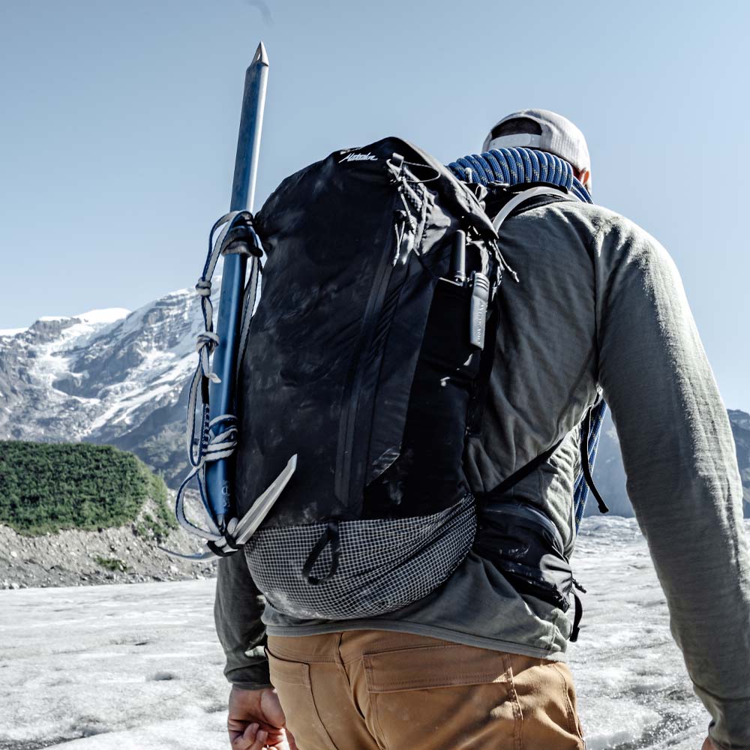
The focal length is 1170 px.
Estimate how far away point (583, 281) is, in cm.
130.0
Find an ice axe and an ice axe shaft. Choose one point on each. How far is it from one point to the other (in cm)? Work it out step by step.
Ice axe: at (227, 346), depth ≈ 143.2 cm
Ice axe shaft: at (235, 278), depth ≈ 146.4 cm
Difference in the image plane ≈ 8.6 cm
Depth difference = 146.4 - 143.2 = 3.2 cm
Straight-line distance = sqrt(difference in the image plane^2 + depth difference^2) = sqrt(8.6^2 + 3.2^2) = 9.2 cm
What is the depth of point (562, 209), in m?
1.335
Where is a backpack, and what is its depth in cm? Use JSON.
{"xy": [365, 381], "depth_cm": 122.7}
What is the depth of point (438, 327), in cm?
124.4
